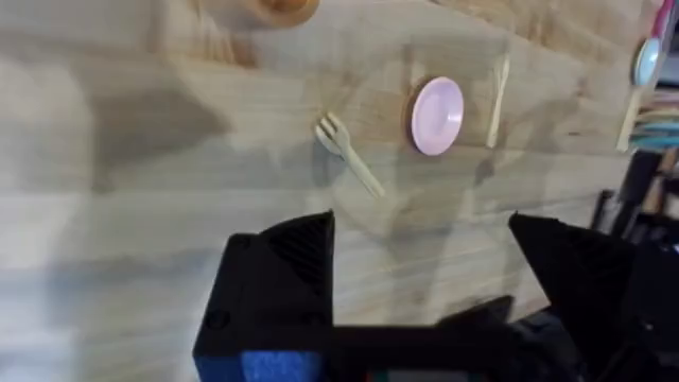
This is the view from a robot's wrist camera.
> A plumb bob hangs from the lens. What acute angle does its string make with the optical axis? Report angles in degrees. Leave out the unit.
42
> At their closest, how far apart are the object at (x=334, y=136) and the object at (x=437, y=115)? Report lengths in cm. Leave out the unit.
5.4
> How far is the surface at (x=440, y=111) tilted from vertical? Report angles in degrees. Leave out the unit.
86
